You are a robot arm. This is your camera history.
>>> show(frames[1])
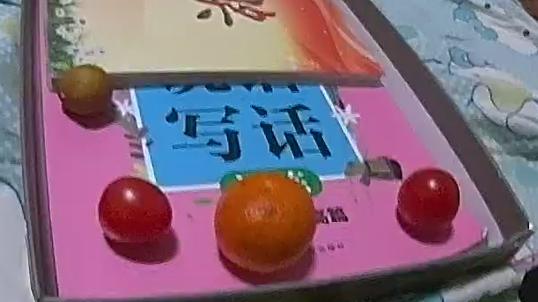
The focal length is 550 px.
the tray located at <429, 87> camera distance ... 29.6 centimeters.
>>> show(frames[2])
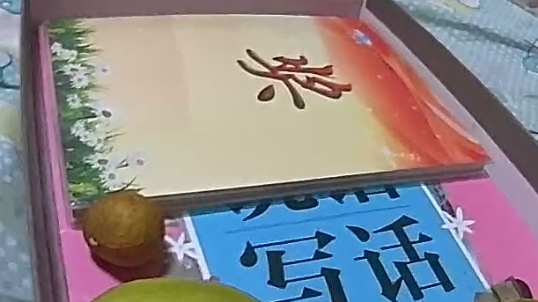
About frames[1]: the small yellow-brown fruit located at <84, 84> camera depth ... 24.9 centimeters.
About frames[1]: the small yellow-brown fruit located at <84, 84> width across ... 2.6 centimeters.
